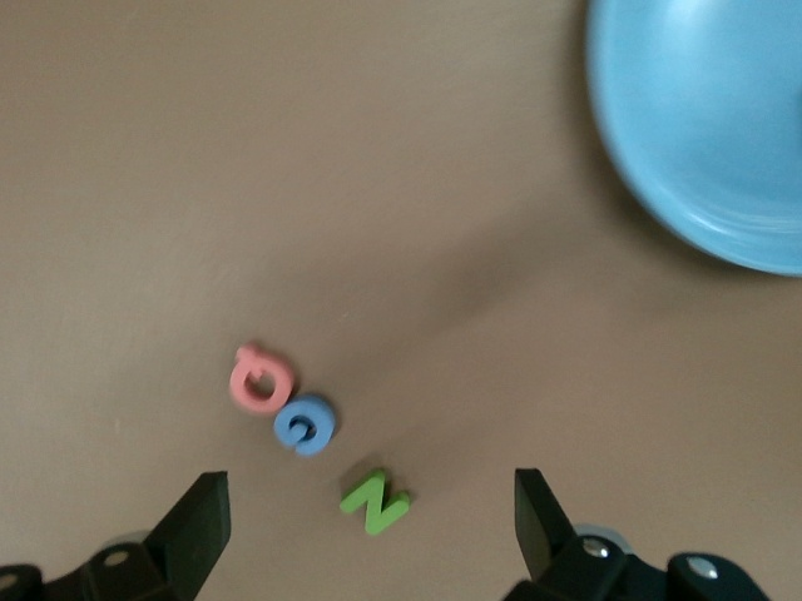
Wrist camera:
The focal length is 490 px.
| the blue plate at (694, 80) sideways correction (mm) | 136 to the right |
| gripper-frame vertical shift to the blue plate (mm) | 149 up |
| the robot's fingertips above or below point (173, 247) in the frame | below |
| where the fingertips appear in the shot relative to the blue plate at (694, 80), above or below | below |
